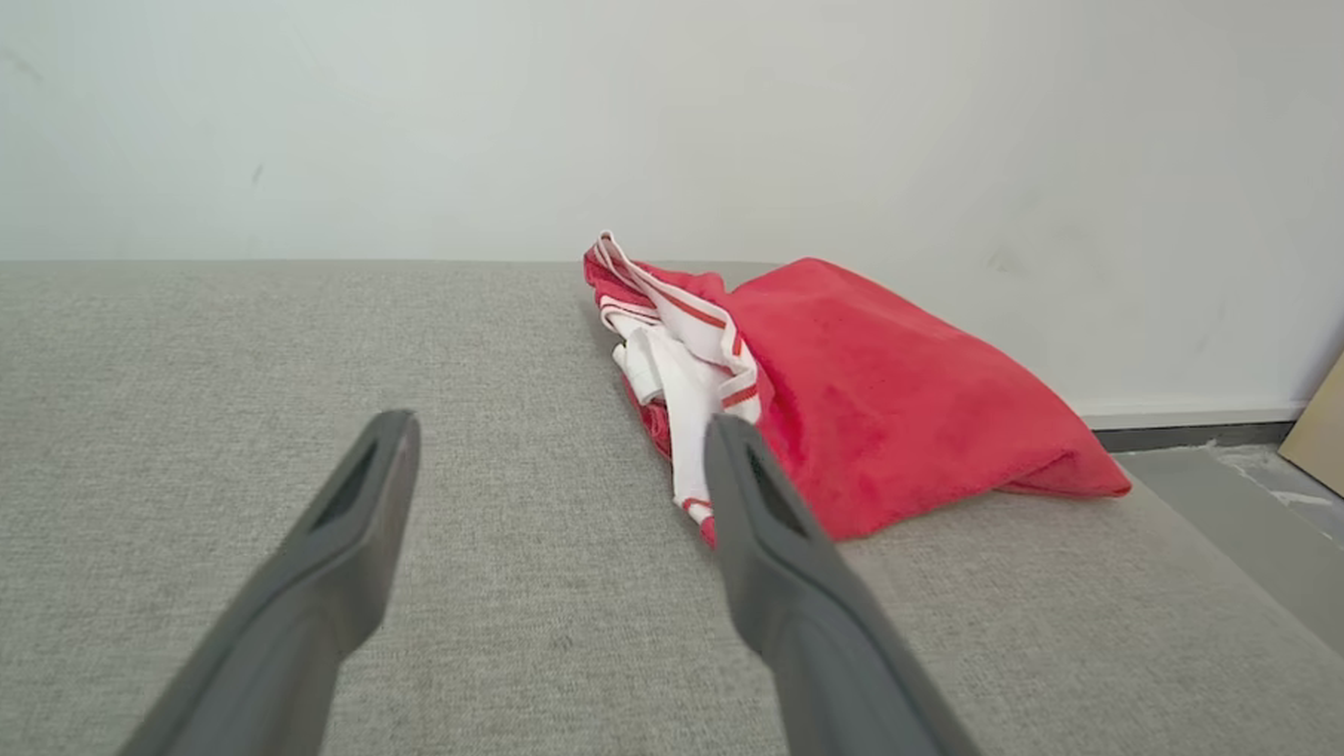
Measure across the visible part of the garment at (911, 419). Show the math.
True size ≈ 19.2 cm
Opposite edges: (627, 384), (1097, 443)
Apparent size = √((1097 - 627)² + (443 - 384)²) = 474 px
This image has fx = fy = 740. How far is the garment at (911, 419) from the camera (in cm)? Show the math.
Depth = focal length · true size / apparent size = 740 · 19.2 / 474 = 30.0 cm
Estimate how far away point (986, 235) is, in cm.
72.4
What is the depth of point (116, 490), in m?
0.244
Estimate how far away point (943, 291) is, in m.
0.753
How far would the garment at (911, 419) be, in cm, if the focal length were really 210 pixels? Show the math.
Depth = focal length · true size / apparent size = 210 · 19.2 / 474 = 8.5 cm
